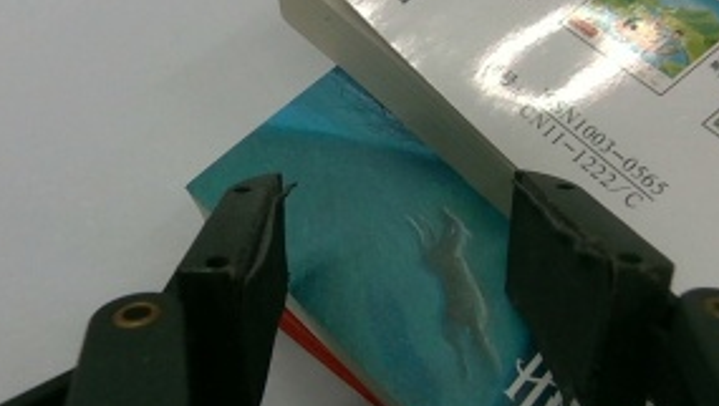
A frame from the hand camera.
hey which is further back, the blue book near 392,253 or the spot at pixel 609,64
The blue book near 392,253.
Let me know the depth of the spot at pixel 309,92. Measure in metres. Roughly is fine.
Around 0.13 m.
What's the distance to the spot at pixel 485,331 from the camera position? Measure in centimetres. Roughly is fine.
Around 10 cm.
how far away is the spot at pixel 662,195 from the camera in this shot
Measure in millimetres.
Around 87 mm.
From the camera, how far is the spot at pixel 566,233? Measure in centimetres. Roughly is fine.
Around 8 cm.
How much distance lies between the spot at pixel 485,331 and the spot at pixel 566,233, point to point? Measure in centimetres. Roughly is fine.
Around 4 cm.
